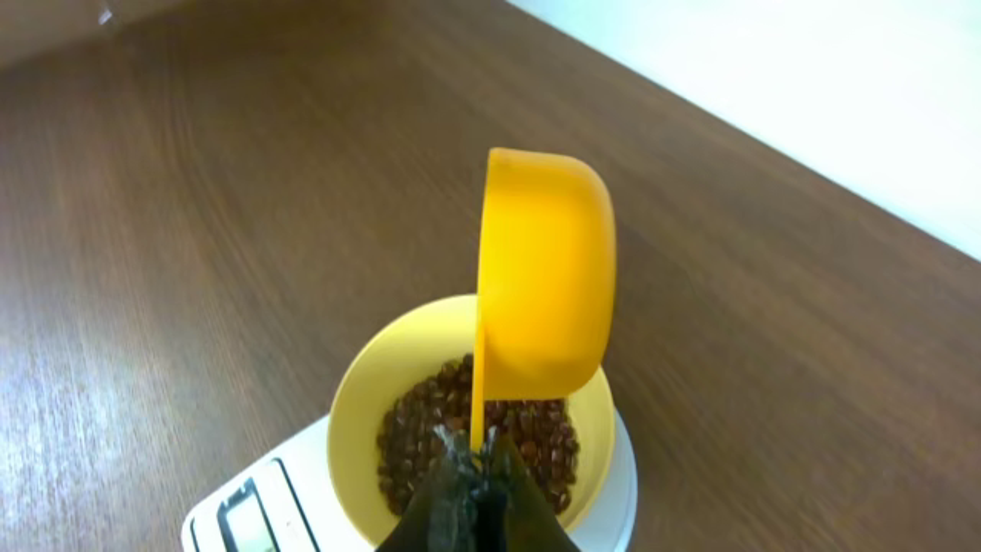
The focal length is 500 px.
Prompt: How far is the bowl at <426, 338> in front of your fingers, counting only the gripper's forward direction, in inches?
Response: around 5.5 inches

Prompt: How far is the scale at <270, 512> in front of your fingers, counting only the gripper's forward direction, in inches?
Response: around 4.2 inches

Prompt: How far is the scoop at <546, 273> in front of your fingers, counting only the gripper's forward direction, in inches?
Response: around 0.8 inches

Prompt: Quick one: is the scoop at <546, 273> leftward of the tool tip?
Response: no

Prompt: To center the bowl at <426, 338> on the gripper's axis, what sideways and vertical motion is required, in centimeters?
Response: 3.0 centimeters left, 6.0 centimeters down

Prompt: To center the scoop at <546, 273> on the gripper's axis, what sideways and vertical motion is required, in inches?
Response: 0.5 inches right, 1.2 inches up

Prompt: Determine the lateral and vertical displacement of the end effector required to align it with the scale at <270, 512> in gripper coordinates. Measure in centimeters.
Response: 11.1 centimeters left, 14.5 centimeters down

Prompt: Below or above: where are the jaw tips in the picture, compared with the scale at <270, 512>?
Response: above

